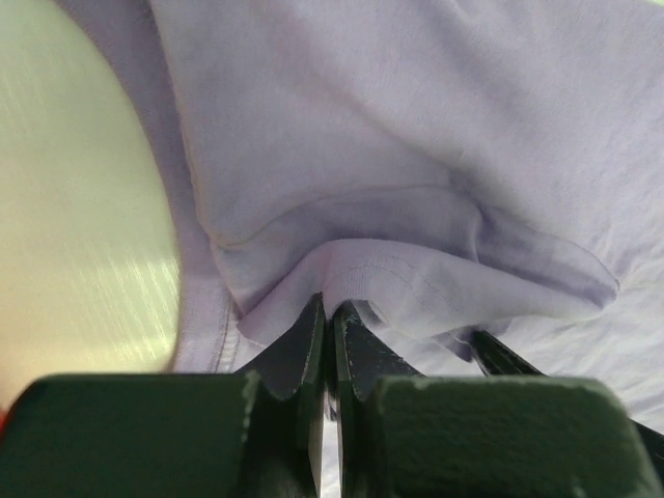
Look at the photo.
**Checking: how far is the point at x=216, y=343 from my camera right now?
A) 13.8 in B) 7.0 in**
B

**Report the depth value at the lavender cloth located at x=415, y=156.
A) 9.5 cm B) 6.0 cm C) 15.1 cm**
C

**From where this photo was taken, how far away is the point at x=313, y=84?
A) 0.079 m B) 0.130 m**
B

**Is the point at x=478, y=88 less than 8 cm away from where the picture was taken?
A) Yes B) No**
B

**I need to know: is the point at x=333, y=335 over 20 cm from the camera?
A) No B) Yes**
A

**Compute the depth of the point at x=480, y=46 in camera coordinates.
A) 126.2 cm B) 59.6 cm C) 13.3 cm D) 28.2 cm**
C

